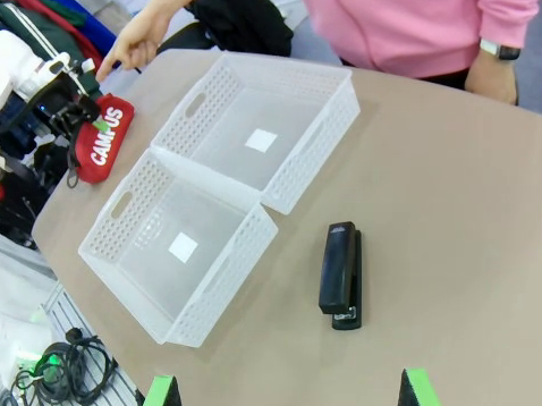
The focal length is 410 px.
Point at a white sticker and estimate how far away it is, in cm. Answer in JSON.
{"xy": [184, 245], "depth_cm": 62.0}
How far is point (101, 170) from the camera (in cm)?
80.5
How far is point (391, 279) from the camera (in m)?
0.45
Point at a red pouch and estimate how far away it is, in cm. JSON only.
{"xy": [98, 146], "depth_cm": 81.0}
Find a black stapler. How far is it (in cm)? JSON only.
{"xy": [340, 292], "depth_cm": 41.1}
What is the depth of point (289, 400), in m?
0.45
